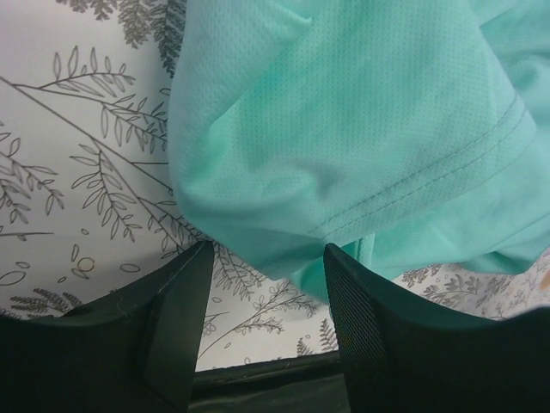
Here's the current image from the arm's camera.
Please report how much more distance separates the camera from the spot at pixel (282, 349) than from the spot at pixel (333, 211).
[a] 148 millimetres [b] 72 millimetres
[b]
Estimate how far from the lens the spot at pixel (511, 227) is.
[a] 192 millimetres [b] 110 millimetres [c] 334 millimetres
[a]
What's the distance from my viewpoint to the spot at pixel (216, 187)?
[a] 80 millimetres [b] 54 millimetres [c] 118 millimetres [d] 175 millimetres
[c]
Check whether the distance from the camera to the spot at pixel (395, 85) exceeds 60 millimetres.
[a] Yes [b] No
[a]
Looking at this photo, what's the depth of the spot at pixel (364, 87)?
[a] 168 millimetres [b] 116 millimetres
[b]
